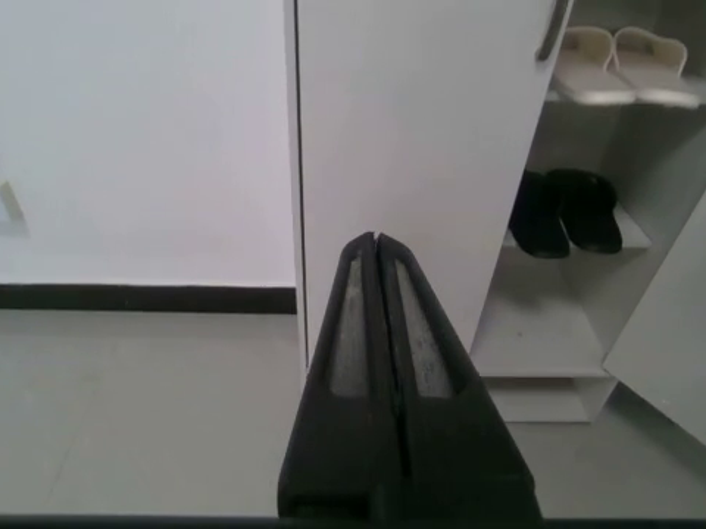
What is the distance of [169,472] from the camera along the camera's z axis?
0.776 metres

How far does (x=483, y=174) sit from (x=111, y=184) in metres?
0.650

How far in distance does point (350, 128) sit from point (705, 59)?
471 mm

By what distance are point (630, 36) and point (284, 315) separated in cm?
75.9

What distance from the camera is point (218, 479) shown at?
0.772 metres

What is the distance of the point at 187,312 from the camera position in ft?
3.367

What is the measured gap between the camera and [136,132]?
79.0 centimetres

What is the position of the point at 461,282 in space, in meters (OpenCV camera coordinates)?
(0.143, 0.024, 0.653)

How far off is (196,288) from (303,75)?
2.098 feet

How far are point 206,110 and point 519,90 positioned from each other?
49.6 centimetres

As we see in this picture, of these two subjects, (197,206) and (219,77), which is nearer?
(219,77)

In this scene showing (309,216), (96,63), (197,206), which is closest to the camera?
(309,216)

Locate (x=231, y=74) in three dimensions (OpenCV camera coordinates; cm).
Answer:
(-18.8, -29.3, 73.9)

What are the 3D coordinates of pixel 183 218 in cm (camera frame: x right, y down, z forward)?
(-32.0, -8.7, 89.5)

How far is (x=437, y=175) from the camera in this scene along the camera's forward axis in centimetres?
54.5

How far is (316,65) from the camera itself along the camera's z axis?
458 millimetres

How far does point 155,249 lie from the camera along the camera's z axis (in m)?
0.936

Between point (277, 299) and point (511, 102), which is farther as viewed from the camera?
point (277, 299)

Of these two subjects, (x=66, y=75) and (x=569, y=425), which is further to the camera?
(x=569, y=425)

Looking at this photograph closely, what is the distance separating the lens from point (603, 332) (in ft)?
2.701

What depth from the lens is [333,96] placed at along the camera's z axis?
47.8cm

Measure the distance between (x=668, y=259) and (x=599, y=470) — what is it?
1.304 ft

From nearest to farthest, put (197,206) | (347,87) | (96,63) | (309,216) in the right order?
(347,87) < (309,216) < (96,63) < (197,206)
